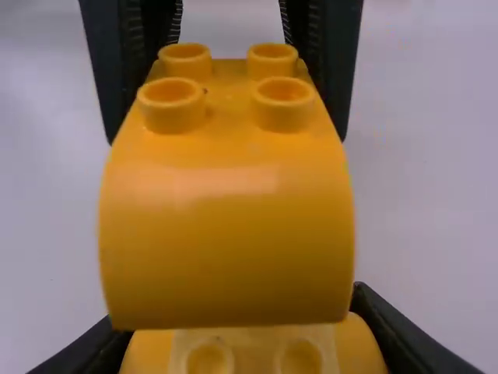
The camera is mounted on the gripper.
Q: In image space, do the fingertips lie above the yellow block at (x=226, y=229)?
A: No.
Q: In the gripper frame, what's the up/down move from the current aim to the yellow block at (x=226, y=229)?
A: Up 5.0 cm.
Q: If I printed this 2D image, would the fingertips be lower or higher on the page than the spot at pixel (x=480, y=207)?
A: Lower.
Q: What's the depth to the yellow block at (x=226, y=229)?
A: Around 4.2 cm.
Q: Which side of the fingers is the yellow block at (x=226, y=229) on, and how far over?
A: Left 0.4 cm.
